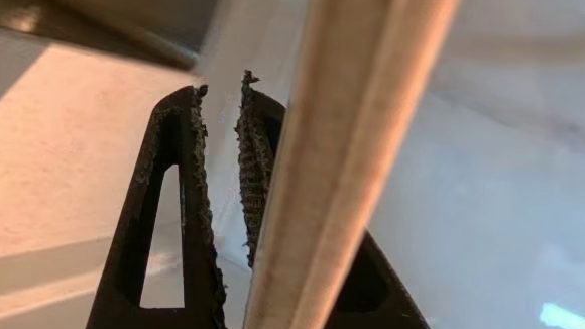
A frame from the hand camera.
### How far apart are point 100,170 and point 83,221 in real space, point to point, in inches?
1.7

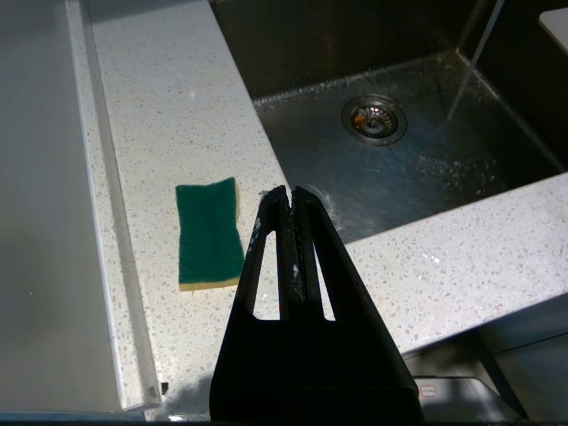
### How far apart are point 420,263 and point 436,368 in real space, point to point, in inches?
32.9

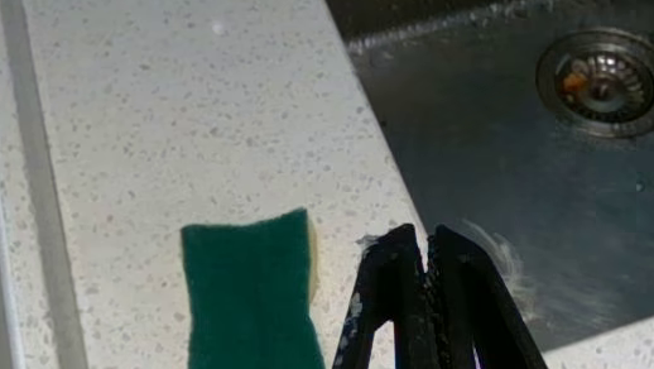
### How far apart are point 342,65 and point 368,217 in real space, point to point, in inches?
3.7

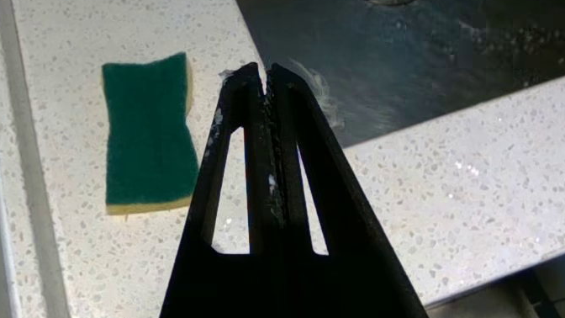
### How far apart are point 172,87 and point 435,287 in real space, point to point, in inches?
7.6

